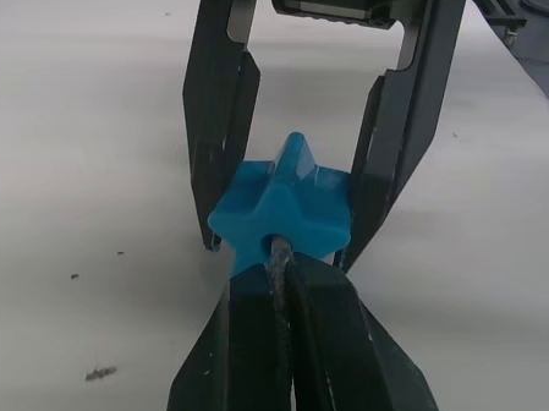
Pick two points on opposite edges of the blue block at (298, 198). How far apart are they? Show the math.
Real size: about 3.5 cm
Edges: (210, 213), (349, 190)
Apparent size = sqrt((349 - 210)^2 + (213 - 190)^2) = 141 px
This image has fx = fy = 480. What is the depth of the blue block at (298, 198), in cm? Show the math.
Distance = focal length * real size / apparent size = 480 * 3.5 / 141 = 11.9 cm
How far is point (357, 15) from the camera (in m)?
0.14
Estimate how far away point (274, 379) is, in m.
0.06
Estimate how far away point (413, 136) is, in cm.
11.3
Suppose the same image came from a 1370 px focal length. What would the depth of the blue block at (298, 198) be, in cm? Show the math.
Distance = focal length * real size / apparent size = 1370 * 3.5 / 141 = 34.0 cm
